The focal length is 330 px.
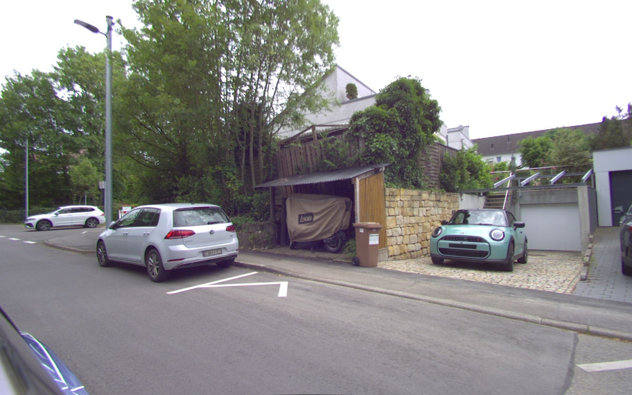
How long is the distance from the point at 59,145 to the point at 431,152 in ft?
117

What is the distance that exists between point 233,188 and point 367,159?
14.7ft

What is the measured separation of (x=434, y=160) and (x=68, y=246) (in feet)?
42.9

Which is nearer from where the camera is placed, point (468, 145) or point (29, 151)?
point (468, 145)

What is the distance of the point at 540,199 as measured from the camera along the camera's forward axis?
15.3 meters

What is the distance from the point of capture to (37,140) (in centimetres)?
3451

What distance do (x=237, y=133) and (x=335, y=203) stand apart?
573 centimetres

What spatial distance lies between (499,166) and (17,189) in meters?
42.6

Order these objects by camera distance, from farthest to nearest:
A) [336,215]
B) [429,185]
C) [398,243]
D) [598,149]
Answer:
[598,149] > [429,185] > [398,243] > [336,215]

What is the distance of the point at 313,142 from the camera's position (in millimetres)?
10189

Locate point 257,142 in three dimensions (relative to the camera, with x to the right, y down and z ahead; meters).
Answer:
(-2.05, -2.00, 12.54)

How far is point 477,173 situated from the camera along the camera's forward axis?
14.0 m

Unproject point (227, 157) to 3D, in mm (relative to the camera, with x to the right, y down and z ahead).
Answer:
(-2899, -1318, 11385)

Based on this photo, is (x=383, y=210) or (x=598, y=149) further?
(x=598, y=149)

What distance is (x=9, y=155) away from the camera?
104 ft

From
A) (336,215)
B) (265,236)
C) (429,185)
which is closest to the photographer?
(336,215)

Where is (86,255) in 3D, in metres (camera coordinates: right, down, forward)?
(-6.65, 1.69, 9.71)

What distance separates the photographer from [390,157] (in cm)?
928

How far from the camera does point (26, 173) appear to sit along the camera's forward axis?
107ft

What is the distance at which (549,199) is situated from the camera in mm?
15044

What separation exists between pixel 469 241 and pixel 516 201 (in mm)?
11003

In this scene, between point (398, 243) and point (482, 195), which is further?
point (482, 195)

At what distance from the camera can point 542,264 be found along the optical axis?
8448 millimetres
